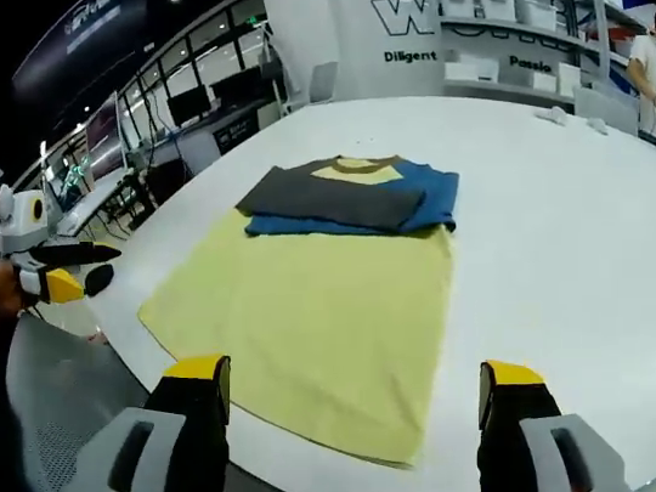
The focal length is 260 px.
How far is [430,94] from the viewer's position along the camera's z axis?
213.4 cm

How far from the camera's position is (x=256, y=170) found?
1.838ft

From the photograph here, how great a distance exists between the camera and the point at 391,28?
5.864 ft

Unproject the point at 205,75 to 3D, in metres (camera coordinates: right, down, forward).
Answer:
(-2.099, -2.827, 3.248)

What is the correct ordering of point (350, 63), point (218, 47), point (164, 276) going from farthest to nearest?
1. point (218, 47)
2. point (350, 63)
3. point (164, 276)

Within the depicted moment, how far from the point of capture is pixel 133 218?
2.77m

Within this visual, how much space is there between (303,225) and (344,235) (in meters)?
0.06

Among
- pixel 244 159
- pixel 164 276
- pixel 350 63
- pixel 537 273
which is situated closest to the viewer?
pixel 537 273

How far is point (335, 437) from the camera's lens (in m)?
0.14

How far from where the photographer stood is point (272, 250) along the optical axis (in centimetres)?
31.8

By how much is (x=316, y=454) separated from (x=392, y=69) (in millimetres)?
2846

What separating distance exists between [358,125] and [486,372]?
701 millimetres

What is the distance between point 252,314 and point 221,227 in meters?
0.19

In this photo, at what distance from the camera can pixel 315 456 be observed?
0.452ft

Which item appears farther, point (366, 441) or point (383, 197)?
point (383, 197)

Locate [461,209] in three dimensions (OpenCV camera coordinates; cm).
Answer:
(17.0, -4.7, 29.7)

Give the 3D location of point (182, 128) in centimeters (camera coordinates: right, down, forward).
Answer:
(-168.5, -133.7, 237.7)

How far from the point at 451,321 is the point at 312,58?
105.39 inches

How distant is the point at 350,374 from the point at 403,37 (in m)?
2.79

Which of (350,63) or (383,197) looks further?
(350,63)

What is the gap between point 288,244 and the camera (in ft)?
1.05

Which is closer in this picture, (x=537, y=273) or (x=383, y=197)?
(x=537, y=273)

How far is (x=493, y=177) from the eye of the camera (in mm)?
336
